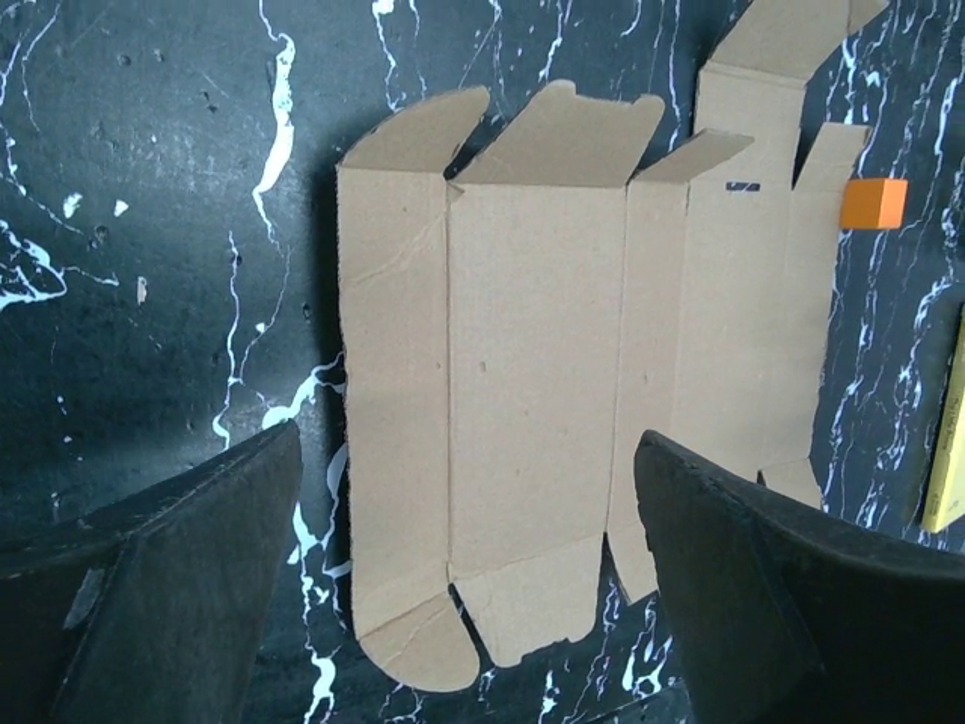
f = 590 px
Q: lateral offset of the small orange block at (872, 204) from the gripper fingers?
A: Right 23.8cm.
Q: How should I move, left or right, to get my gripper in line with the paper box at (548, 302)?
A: Right.
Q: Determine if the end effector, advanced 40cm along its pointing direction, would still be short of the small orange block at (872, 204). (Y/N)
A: N.
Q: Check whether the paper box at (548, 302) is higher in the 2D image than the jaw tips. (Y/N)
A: Y.
